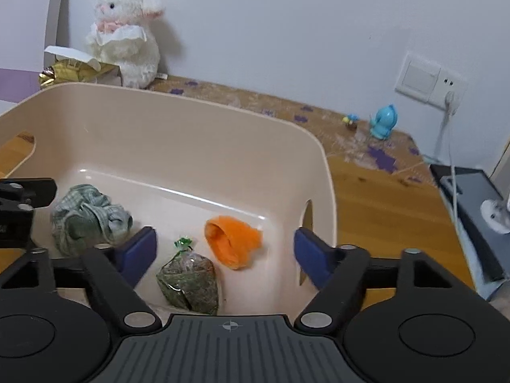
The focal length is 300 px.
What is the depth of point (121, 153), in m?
0.334
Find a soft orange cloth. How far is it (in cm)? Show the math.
Position in the image: (230, 237)
Edge pixels: (204, 228), (249, 252)
Size in pixels = √((249 − 204)² + (252 − 228)²) = 51 px
Real size ≈ 4.6 cm
Distance from the camera = focal length × real size / size in pixels = 300 × 4.6 / 51 = 27.1 cm
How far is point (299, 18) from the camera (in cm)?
53.3
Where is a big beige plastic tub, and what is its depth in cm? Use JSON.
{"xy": [181, 161], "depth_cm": 32.5}
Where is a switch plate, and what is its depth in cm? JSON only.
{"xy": [417, 76], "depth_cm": 53.2}
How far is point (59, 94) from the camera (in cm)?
29.0
